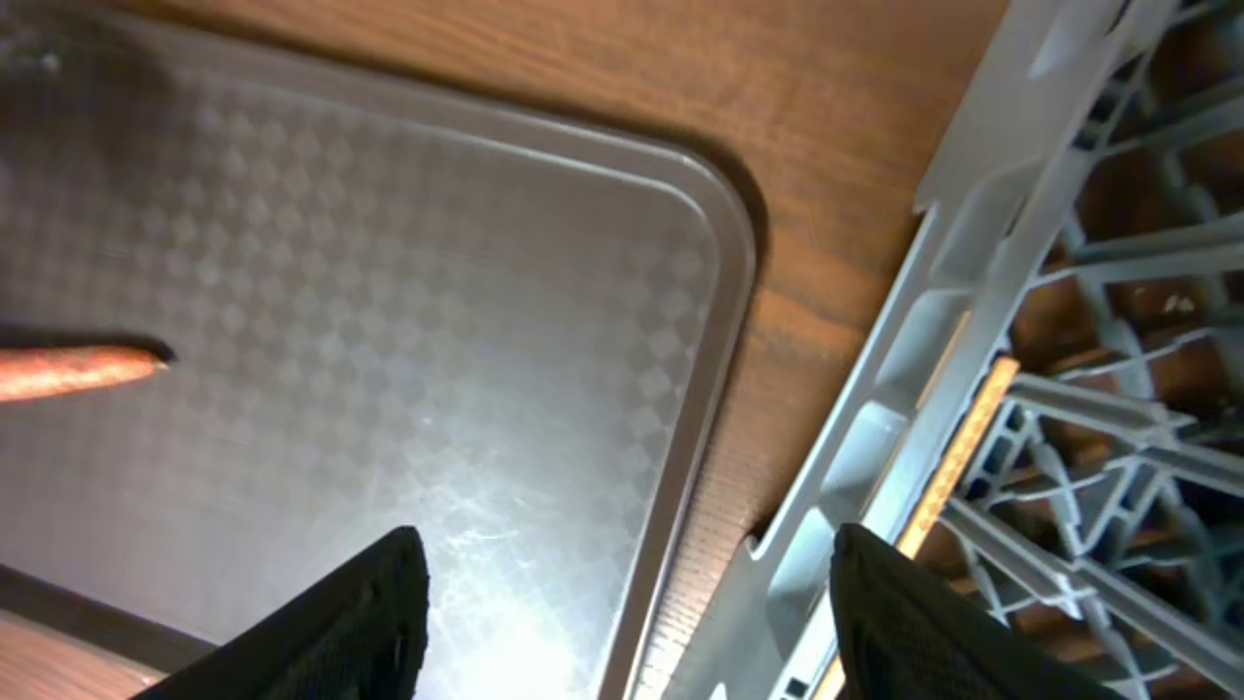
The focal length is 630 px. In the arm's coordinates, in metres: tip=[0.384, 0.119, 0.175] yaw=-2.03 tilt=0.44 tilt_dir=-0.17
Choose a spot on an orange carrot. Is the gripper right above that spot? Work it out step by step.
Orange carrot: pixel (41, 370)
Going straight down, the gripper lands at: (672, 424)
Offset right in the image ≈ -0.298 m
Offset up in the image ≈ 0.020 m
Image right, in the arm's axes = (cos(yaw), sin(yaw)) = (cos(-2.03), sin(-2.03)) = (-0.443, -0.896)
Image up, in the arm's axes = (-sin(yaw), cos(yaw)) = (0.896, -0.443)
Move = offset right × image right + offset up × image up = -0.298 × (-0.443, -0.896) + 0.020 × (0.896, -0.443) = (0.150, 0.258) m
Target = tip + move = (0.384, 0.119) + (0.150, 0.258) = (0.534, 0.377) m
Length of the move = √(0.150² + 0.258²) = 0.298 m
Lined up (within 0.02 m)? 0.298 ≥ 0.02, so no
